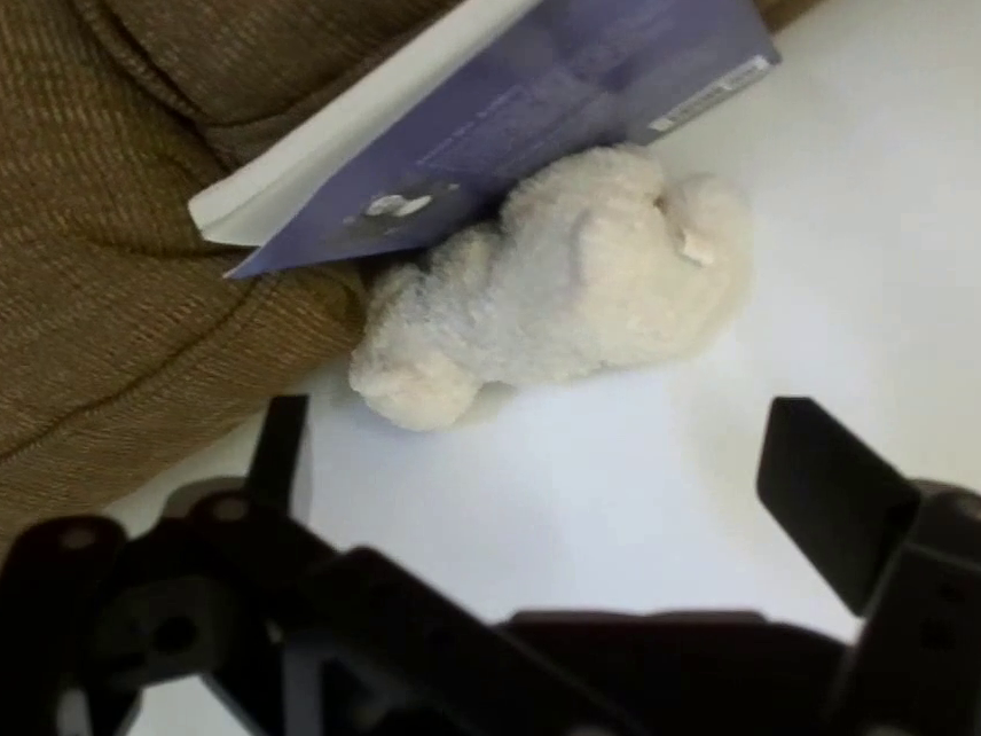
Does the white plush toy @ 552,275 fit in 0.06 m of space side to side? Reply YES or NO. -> NO
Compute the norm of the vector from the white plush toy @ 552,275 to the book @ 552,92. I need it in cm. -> It's about 7.6 cm.
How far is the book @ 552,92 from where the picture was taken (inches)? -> It's roughly 10.2 in from the lens.
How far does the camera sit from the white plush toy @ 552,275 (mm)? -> It's about 313 mm away.
